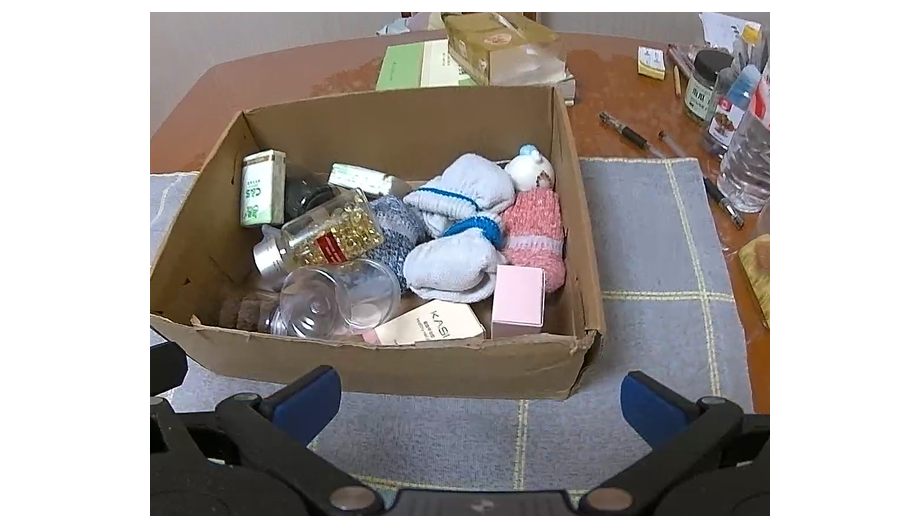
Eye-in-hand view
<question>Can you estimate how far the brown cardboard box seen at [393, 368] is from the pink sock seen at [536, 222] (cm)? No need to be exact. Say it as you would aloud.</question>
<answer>Sixteen centimetres</answer>
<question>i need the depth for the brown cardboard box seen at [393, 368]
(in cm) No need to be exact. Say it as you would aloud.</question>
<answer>Twenty-four centimetres</answer>
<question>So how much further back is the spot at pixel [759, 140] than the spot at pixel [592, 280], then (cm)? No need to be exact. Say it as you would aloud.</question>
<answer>Nine centimetres</answer>
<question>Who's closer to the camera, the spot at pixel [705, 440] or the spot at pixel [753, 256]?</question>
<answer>The spot at pixel [705, 440]</answer>
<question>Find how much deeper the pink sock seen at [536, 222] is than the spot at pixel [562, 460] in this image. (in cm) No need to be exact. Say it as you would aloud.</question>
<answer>Six centimetres</answer>
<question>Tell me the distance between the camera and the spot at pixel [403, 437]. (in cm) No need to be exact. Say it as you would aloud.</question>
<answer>Twenty-eight centimetres</answer>
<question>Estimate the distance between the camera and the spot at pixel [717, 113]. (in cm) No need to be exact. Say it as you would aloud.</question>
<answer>Thirty-eight centimetres</answer>
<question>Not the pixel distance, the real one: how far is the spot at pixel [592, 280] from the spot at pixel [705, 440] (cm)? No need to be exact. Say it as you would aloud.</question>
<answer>Fifteen centimetres</answer>
